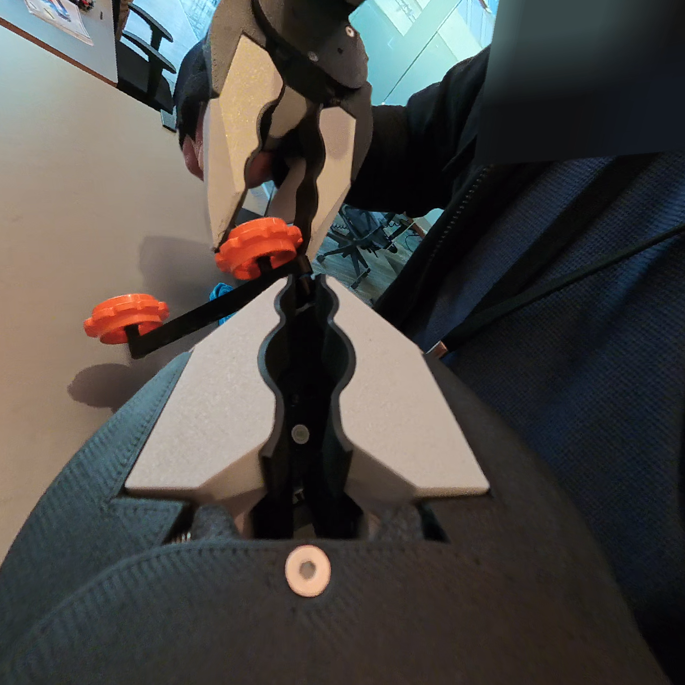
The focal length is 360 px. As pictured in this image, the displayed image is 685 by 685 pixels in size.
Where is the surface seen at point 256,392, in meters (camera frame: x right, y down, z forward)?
(-0.020, 0.011, 0.082)

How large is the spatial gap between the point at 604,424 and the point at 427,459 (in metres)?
0.17

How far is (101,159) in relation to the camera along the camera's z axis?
30.9 centimetres

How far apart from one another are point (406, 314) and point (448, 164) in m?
0.16

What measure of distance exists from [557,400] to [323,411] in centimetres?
14.4

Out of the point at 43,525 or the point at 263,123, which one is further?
the point at 263,123

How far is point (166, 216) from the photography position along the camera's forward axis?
326mm

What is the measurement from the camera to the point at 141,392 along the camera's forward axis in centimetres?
8.0

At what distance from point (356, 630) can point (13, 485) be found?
174 mm

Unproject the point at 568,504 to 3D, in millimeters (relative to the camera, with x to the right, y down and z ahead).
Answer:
(37, 27, 67)

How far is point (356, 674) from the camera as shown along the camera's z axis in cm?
4.3

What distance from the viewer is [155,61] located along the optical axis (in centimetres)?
150.7

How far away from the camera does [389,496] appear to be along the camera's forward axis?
68mm

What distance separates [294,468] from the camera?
131mm

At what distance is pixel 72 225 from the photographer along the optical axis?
242 millimetres

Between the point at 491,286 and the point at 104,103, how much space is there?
45.2cm

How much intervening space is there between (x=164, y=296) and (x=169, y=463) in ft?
0.76

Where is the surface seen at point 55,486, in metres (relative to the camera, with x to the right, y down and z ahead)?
(-0.051, 0.025, 0.061)

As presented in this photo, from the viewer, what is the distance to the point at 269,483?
0.246 ft

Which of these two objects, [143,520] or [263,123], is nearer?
[143,520]
